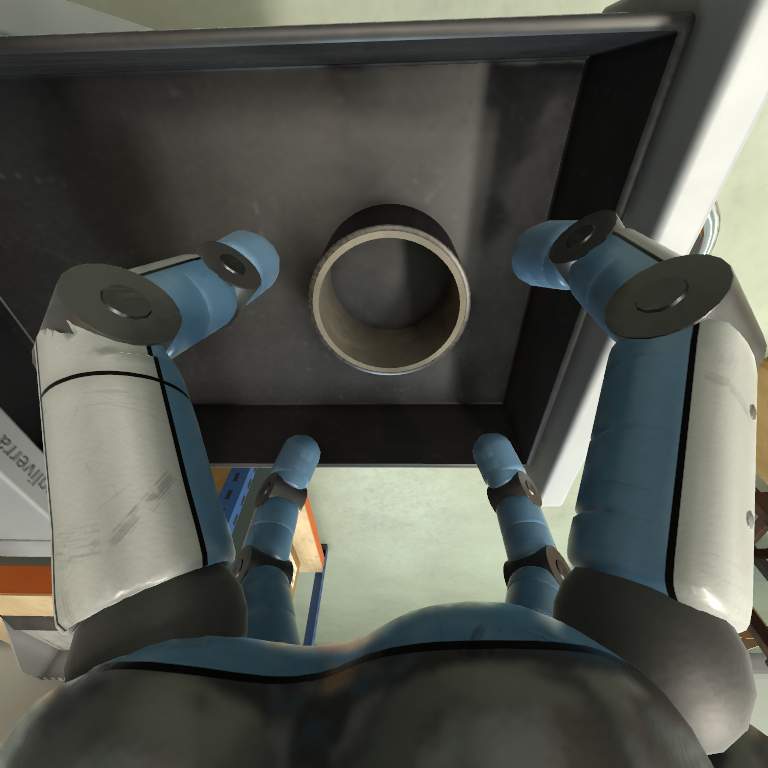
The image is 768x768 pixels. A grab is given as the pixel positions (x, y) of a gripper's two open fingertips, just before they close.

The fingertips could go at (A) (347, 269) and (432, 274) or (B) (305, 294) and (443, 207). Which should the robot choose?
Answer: B

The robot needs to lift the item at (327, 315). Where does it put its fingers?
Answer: [[310, 274], [470, 269]]

